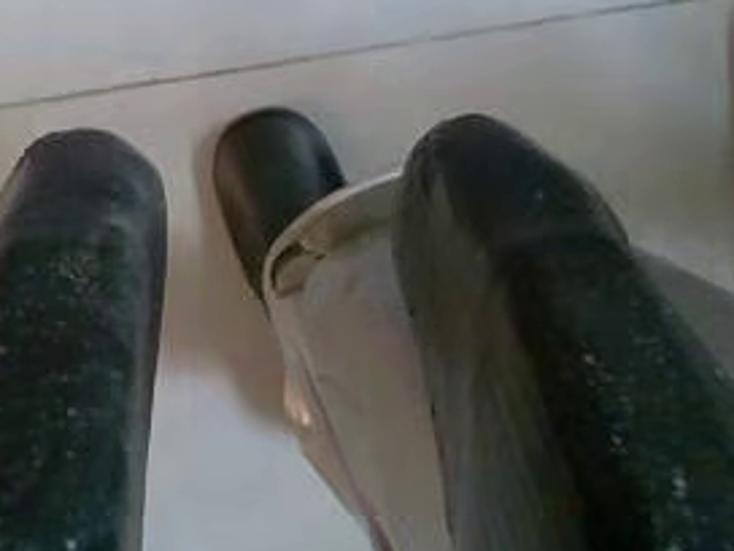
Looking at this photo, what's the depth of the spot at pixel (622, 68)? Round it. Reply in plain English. The depth is 63 cm.
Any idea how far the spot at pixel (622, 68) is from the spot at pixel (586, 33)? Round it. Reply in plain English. Estimated: 3 cm.
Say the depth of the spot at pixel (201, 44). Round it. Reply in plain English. 59 cm or so.
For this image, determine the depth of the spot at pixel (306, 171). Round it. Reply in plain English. It's 59 cm away.
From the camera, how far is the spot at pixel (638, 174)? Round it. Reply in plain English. Roughly 65 cm from the viewpoint.
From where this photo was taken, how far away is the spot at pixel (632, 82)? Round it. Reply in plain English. Looks like 63 cm.
